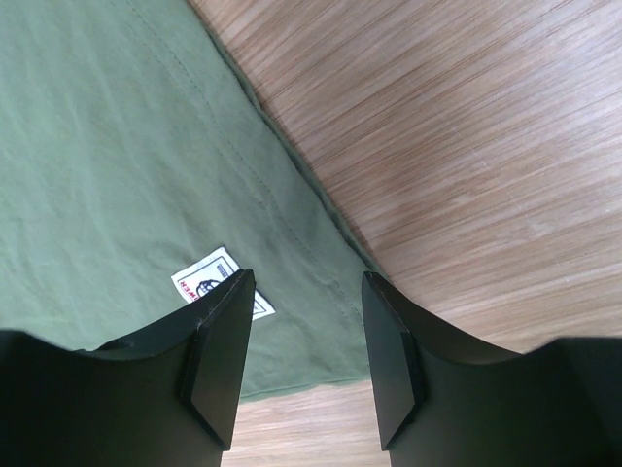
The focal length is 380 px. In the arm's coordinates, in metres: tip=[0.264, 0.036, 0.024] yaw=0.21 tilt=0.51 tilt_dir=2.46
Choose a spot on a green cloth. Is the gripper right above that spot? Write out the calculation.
Green cloth: at (143, 158)
Going straight down, the gripper lands at: (316, 261)
Error right in the picture ≈ -0.079 m
Error up in the picture ≈ 0.038 m
Picture right, in the arm's axes = (cos(yaw), sin(yaw)) = (cos(0.21), sin(0.21)) = (0.978, 0.208)
Picture up, in the arm's axes = (-sin(yaw), cos(yaw)) = (-0.208, 0.978)
Move = error right × picture right + error up × picture up = -0.079 × (0.978, 0.208) + 0.038 × (-0.208, 0.978) = (-0.085, 0.021) m
Target = tip + move = (0.264, 0.036) + (-0.085, 0.021) = (0.179, 0.057) m
Distance to move = √((-0.085)² + 0.021²) = 0.088 m
Lined up (within 0.02 m)? 0.088 ≥ 0.02, so no
